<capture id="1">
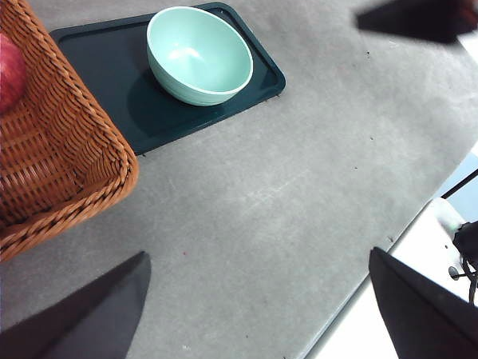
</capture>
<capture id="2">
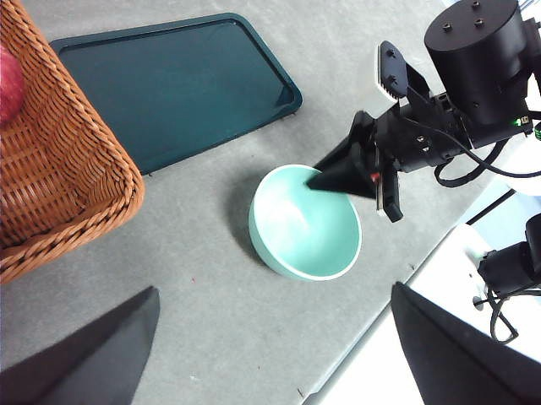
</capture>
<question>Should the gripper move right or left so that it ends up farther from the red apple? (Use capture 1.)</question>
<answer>right</answer>
